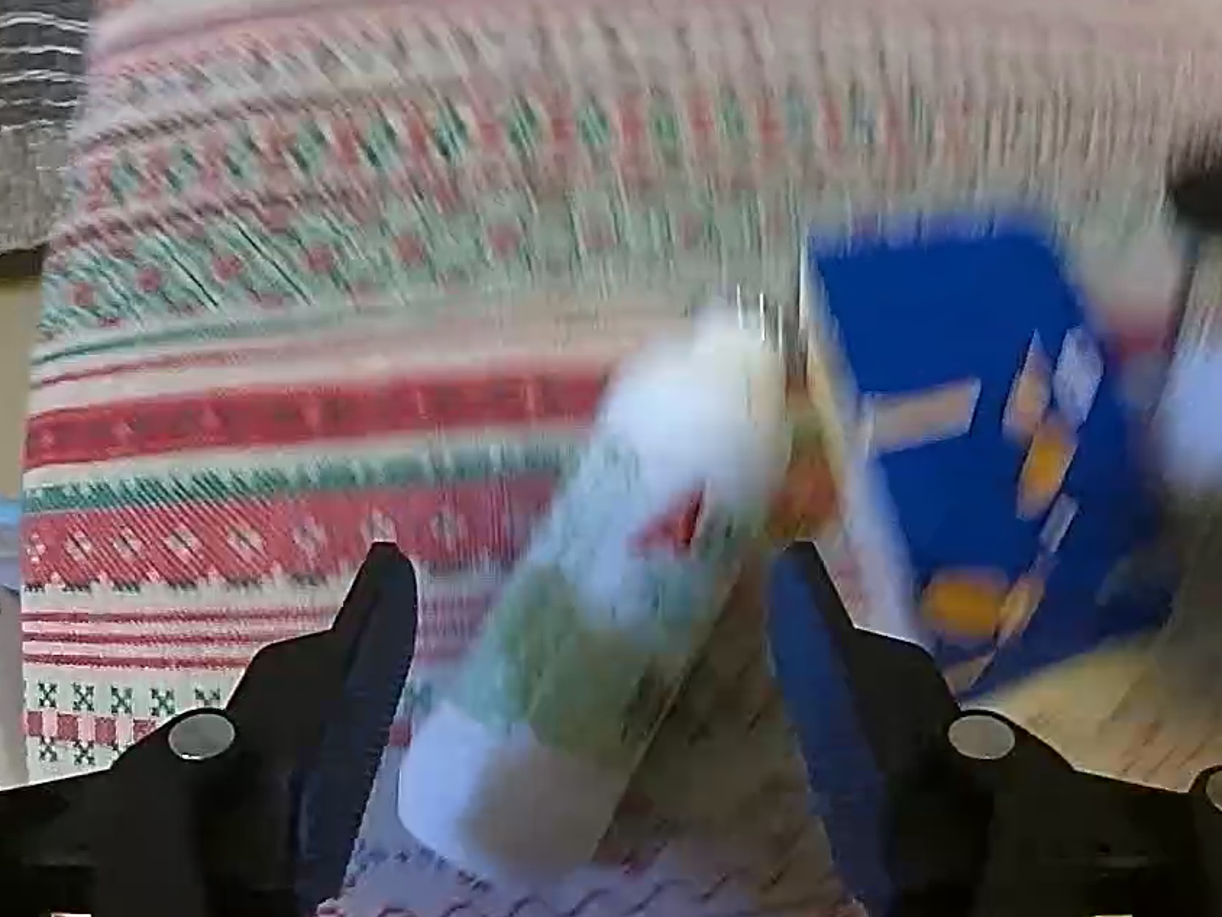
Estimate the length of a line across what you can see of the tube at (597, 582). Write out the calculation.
Actual size ≈ 3.5 cm
Edge pixels: (529, 542), (704, 645)
Size in pixels = √((704 - 529)² + (645 - 542)²) = 203 px
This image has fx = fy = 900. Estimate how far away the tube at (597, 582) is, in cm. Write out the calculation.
Depth = focal length · actual size / size in pixels = 900 · 3.5 / 203 = 15.5 cm
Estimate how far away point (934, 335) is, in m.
0.18
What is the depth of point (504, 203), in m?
0.21
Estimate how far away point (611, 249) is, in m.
0.21
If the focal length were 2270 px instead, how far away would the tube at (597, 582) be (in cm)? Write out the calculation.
Depth = focal length · actual size / size in pixels = 2270 · 3.5 / 203 = 39.1 cm
